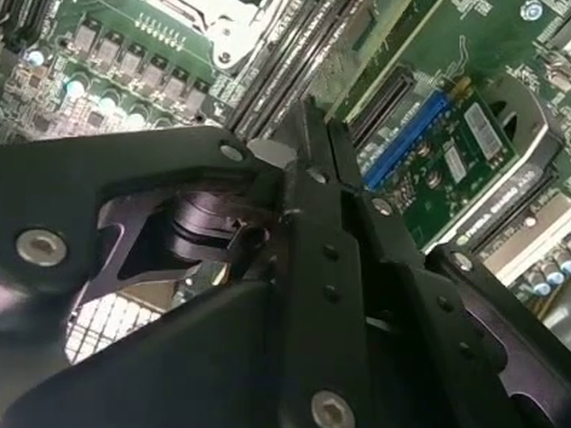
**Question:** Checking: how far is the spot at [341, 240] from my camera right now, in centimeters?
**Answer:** 10 centimeters

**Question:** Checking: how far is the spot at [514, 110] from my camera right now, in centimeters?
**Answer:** 19 centimeters

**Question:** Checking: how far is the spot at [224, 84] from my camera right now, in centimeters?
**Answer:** 24 centimeters

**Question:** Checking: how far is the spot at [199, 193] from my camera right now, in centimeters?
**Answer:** 11 centimeters

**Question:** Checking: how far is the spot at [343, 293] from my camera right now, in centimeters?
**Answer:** 9 centimeters

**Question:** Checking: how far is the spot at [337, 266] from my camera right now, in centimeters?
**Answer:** 10 centimeters

